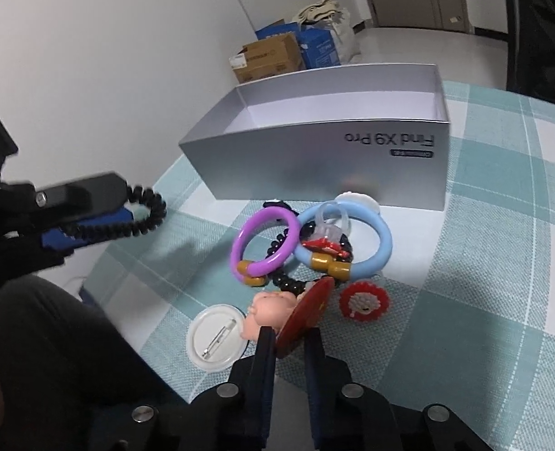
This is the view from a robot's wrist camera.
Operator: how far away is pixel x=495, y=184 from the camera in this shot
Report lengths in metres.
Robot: 0.146
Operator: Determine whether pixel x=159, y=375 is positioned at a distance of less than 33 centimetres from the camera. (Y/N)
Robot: Y
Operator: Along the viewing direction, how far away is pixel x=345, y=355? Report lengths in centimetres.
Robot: 11.9
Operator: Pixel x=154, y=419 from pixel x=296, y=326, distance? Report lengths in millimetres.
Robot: 68
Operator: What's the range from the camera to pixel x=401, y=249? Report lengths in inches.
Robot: 5.7
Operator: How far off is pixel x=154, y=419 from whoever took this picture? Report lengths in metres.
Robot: 0.057
